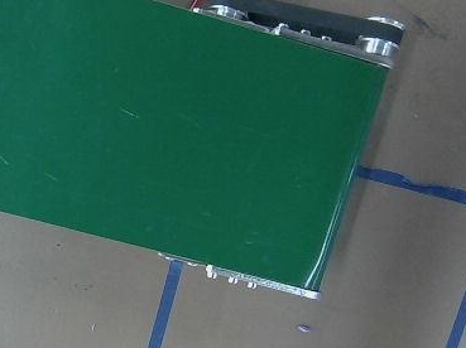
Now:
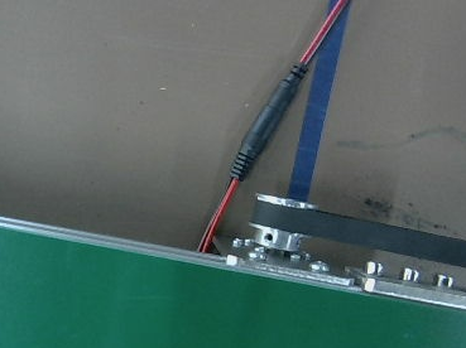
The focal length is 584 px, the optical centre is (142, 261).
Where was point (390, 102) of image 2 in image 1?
out of view
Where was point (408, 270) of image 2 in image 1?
[304, 30]
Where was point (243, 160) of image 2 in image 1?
out of view
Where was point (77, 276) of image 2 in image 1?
[101, 11]
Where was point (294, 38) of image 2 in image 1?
out of view
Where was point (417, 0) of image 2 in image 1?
out of view
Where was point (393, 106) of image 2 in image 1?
out of view
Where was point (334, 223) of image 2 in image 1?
[261, 2]
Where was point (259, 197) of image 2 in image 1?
out of view
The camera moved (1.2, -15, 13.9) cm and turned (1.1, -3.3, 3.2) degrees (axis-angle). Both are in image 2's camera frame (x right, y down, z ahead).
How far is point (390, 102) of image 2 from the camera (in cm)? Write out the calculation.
Same point in image 1: out of view, so can't triangulate
Estimated depth ≈ 28.0 cm
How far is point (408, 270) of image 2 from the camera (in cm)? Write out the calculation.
Same point in image 1: (304, 30)
Lens distortion: small
Without the rotation = (304, 30) rotated by (-1.1, 3.3, -3.2) degrees = (326, 29)
Shift in y = 29 - 270 = -241 px
Pixels from centre = 29 - 261 = -232 px
Depth = (focal length * move down - pixels from centre * move ahead) / shift = (584 * (-15) - (-232) * 13.9) / (-241) = (-8760 - (-3224.8)) / (-241) = -5535.2 / (-241) = 23.0 cm
